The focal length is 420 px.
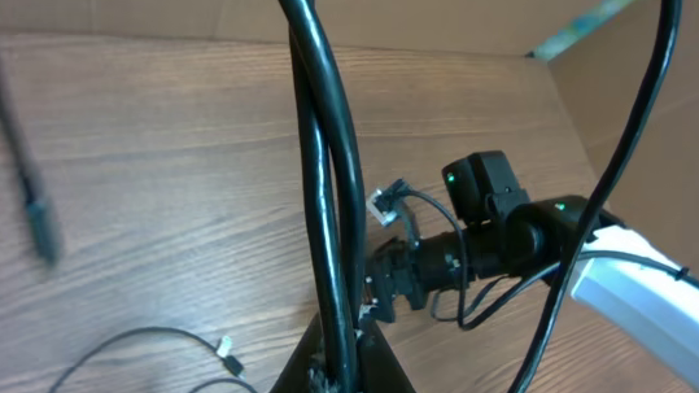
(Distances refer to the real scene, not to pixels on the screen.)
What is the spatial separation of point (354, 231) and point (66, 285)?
450mm

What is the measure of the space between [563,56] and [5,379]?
1070mm

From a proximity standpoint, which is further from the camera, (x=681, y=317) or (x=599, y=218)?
(x=599, y=218)

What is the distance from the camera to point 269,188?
21.74 inches

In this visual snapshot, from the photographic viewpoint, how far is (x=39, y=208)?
432 mm

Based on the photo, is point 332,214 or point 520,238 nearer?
point 332,214

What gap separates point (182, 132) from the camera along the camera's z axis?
526 millimetres

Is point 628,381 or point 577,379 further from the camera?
point 628,381

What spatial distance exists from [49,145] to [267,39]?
318 mm

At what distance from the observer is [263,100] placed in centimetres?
59.3

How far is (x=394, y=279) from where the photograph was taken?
0.428 metres

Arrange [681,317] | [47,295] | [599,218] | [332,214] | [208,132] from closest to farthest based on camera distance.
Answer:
1. [332,214]
2. [681,317]
3. [599,218]
4. [47,295]
5. [208,132]

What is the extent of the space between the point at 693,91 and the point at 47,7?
0.977m

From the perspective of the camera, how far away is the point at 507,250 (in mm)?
384

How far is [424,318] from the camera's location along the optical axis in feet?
1.937

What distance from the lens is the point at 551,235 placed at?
1.169 feet

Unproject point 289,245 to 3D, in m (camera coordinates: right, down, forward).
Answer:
(-0.076, 0.062, 0.538)

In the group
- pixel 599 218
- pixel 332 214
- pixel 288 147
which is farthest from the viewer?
pixel 288 147

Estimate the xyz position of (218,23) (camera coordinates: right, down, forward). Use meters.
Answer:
(-0.177, -0.233, 0.562)

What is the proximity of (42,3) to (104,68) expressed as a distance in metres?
0.086

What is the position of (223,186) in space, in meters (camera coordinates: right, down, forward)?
(-0.157, -0.013, 0.526)

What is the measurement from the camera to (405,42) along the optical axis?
2.401 ft

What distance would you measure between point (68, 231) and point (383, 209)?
33.1cm
